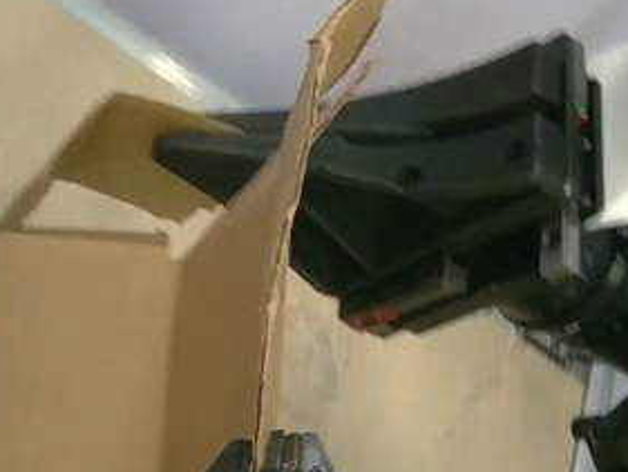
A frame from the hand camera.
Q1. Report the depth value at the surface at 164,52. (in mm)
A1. 551 mm

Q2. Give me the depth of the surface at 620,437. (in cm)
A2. 33.4 cm

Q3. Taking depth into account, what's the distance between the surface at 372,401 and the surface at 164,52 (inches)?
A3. 9.0 in

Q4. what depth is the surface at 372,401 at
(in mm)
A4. 513 mm

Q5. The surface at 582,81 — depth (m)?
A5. 0.290 m

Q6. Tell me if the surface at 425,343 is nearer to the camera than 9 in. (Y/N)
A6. N

